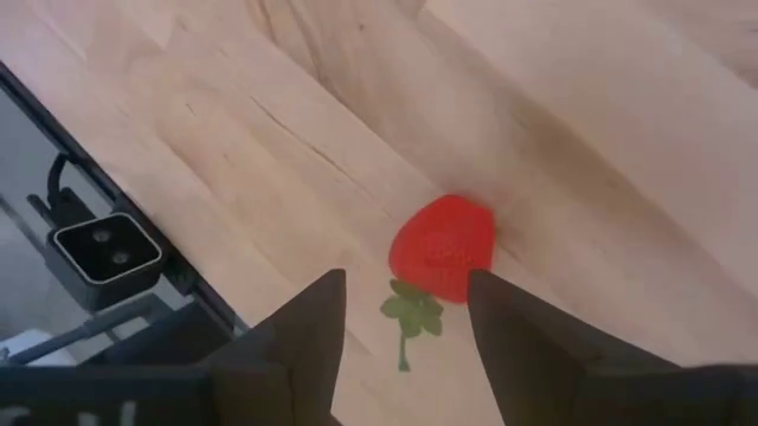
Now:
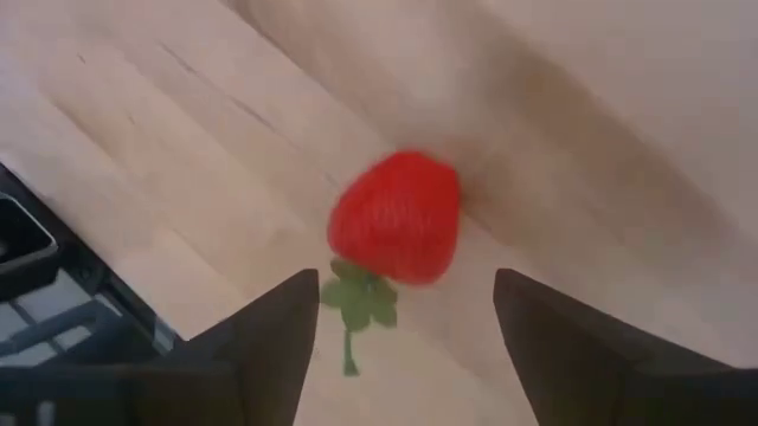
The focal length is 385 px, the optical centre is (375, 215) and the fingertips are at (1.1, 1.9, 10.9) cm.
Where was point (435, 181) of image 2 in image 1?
[476, 220]
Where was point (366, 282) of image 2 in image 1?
[418, 298]
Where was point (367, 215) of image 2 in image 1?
[422, 247]
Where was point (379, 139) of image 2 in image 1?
[430, 183]
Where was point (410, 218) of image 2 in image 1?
[455, 249]
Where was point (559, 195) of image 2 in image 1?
[574, 233]
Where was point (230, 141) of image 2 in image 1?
[307, 179]
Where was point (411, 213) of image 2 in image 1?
[456, 246]
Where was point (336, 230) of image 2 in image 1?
[397, 257]
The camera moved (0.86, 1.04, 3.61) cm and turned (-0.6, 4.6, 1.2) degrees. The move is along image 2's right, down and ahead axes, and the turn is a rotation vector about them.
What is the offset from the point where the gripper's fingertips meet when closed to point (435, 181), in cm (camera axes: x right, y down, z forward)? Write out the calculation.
In image 1: (476, 220)
Lens distortion: small
Corrected for the turn = (476, 220) rotated by (0.6, -4.6, -1.2) degrees = (444, 214)
Disparity in y = 214 − 181 = 33 px
Pixels from centre = 214 − 215 = -1 px
Depth = (focal length × move down − pixels from centre × move ahead) ÷ disparity = (385 × 1.04 − (-1) × 3.61) ÷ 33 = (400.4 − (-3.61)) ÷ 33 = 404.01 ÷ 33 = 12.2 cm
Right of the camera = (x − centre x) × depth ÷ focal length = (435 − 375) × 12.2 ÷ 385 = 1.9 cm
Down from the camera = (y − centre y) × depth ÷ focal length = (181 − 215) × 12.2 ÷ 385 = -1.1 cm
Offset = (right, down, depth) − fingertips = (1.9, -1.1, 12.2) − (1.1, 1.9, 10.9) = (0.8, -3.0, 1.3) cm
Between the fingers? no
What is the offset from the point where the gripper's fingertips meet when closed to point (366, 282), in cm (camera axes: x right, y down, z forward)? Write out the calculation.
In image 1: (418, 298)
Lens distortion: small
Corrected for the turn = (418, 298) rotated by (0.6, -4.6, -1.2) degrees = (389, 293)
Disparity in x = 389 − 366 = 23 px
Pixels from centre = 389 − 375 = 14 px
Depth = (focal length × move right − pixels from centre × move ahead) ÷ disparity = (385 × 0.86 − 14 × 3.61) ÷ 23 = (331.1 − 50.54) ÷ 23 = 280.56 ÷ 23 = 12.2 cm
Right of the camera = (x − centre x) × depth ÷ focal length = (366 − 375) × 12.2 ÷ 385 = -0.3 cm
Down from the camera = (y − centre y) × depth ÷ focal length = (282 − 215) × 12.2 ÷ 385 = 2.1 cm
Offset = (right, down, depth) − fingertips = (-0.3, 2.1, 12.2) − (1.1, 1.9, 10.9) = (-1.4, 0.2, 1.3) cm
Between the fingers? maybe
